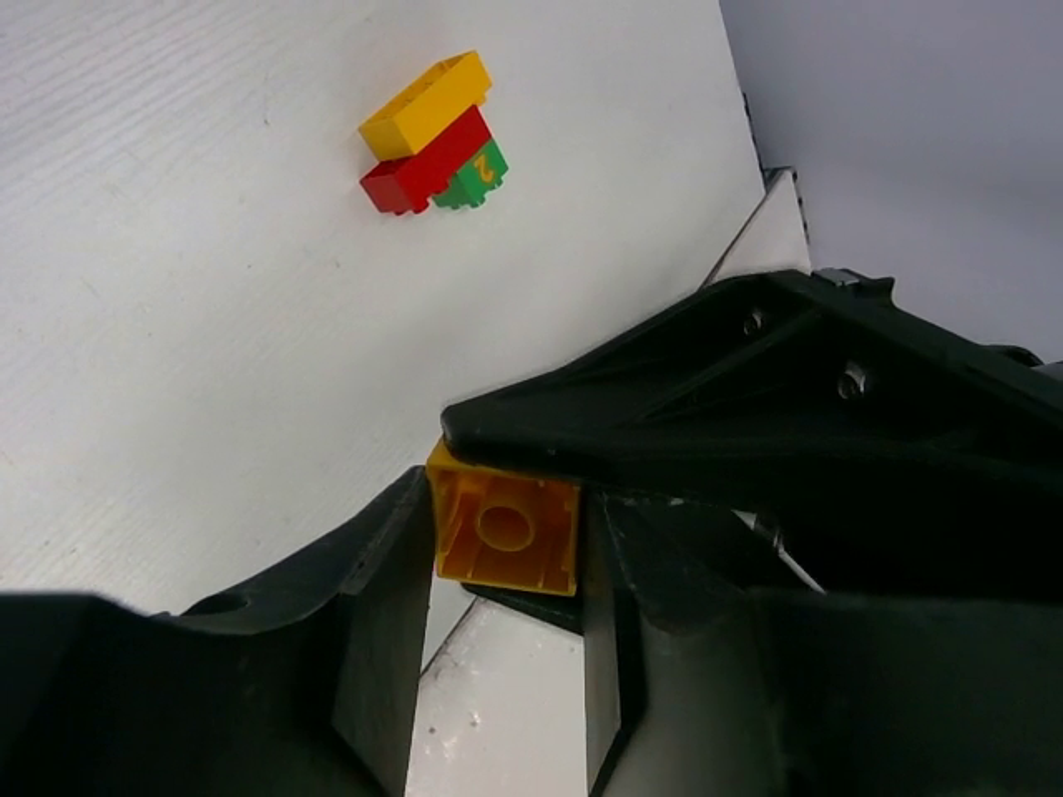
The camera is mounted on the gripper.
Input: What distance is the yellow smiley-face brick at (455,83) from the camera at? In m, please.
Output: I'd estimate 0.309m.
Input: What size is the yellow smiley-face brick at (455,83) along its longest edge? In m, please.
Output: It's 0.069m long.
